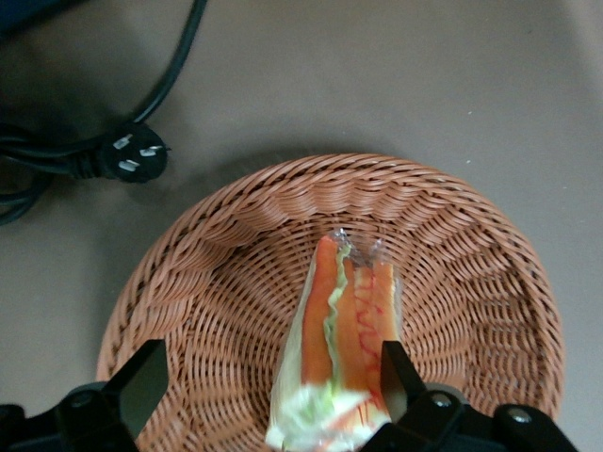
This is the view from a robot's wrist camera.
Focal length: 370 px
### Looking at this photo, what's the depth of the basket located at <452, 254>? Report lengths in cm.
25.9 centimetres

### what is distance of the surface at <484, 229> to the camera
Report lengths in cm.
22.7 centimetres

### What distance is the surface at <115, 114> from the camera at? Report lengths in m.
0.234 metres

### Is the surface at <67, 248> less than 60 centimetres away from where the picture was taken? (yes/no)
Yes

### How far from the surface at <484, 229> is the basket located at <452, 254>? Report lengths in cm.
3.7 centimetres

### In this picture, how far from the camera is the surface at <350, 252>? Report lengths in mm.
226 millimetres

